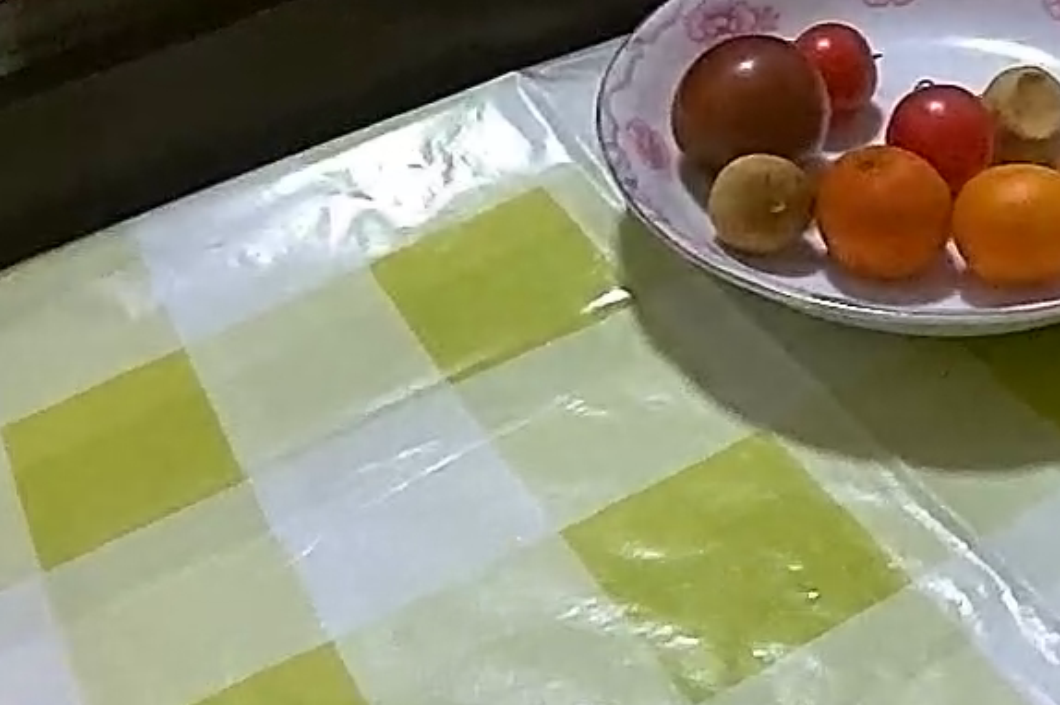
Which direction, left or right as seen by the camera, moves the brown round fruit at (752, 93) horizontally farther from the darker red tomato at (946, 126)?
Left.

In an unaltered print of this photo, which half, left or right, should you tell a friend to check for the brown round fruit at (752, 93)?
Right.

